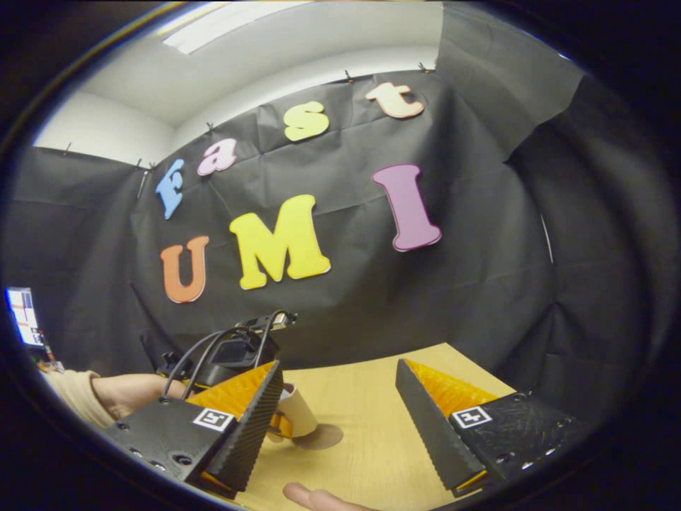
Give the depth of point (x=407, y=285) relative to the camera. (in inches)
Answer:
Its depth is about 25.3 in.
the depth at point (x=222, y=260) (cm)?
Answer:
The depth is 78.9 cm.
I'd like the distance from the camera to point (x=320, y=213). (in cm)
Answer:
About 74.2 cm.
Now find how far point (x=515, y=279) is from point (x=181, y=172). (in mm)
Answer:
Straight line: 1610 mm.
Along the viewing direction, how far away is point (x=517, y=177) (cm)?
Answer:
I'd say 52.0 cm.
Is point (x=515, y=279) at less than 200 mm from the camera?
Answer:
No
